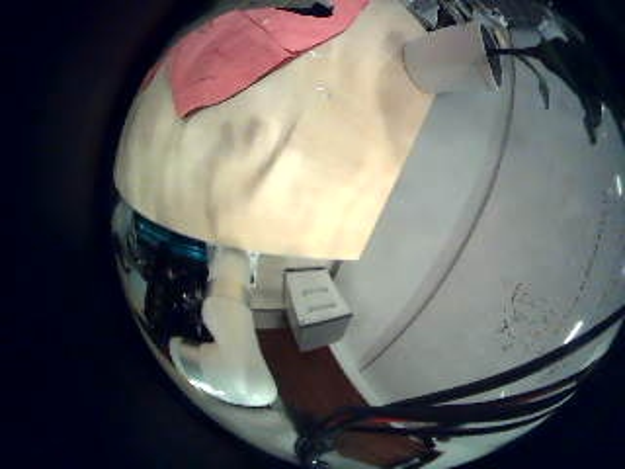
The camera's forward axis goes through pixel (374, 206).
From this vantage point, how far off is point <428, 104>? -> Its depth is about 0.377m.
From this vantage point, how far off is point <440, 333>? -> Its depth is about 0.568m.
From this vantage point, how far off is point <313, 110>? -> Its depth is about 0.226m.
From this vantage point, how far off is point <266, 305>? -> Its depth is about 1.062m.
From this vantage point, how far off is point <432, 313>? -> Its depth is about 0.633m.
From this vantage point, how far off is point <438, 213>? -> Its depth is about 0.752m.
